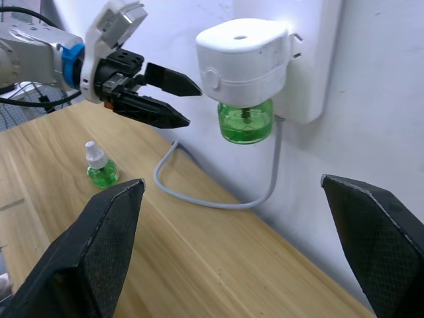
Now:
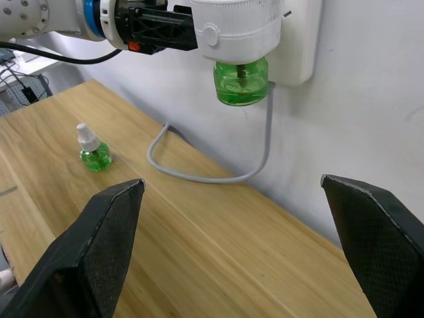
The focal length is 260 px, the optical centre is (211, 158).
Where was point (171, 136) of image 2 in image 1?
[179, 156]
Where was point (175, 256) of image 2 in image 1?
[173, 284]
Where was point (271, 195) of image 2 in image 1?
[277, 224]
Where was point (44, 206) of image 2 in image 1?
[48, 221]
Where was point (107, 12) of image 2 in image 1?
moved
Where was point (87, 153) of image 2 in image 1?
[94, 170]
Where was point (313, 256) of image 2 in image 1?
[316, 295]
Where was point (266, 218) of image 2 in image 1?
[269, 250]
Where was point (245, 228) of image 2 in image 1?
[247, 259]
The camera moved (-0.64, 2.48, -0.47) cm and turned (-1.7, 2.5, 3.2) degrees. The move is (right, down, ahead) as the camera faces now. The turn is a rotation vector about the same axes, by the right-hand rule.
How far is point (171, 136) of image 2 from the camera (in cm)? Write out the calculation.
Same point in image 1: (179, 156)
Lens distortion: small
Without the rotation = (179, 156) rotated by (1.7, -2.5, -3.2) degrees = (167, 150)
Disparity in y = 150 - 136 = 14 px
Pixels from centre = 150 - 158 = -8 px
Depth = (focal length * move down - pixels from centre * move ahead) / disparity = (260 * 2.48 - (-8) * (-0.47)) / 14 = (644.8 - 3.76) / 14 = 641.04 / 14 = 45.8 cm
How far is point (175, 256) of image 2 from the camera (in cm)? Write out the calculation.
Same point in image 1: (173, 284)
Lens distortion: small
Without the rotation = (173, 284) rotated by (1.7, -2.5, -3.2) degrees = (169, 278)
Disparity in y = 278 - 256 = 22 px
Pixels from centre = 278 - 158 = 120 px
Depth = (focal length * move down - pixels from centre * move ahead) / disparity = (260 * 2.48 - 120 * (-0.47)) / 22 = (644.8 - (-56.4)) / 22 = 701.2 / 22 = 31.9 cm
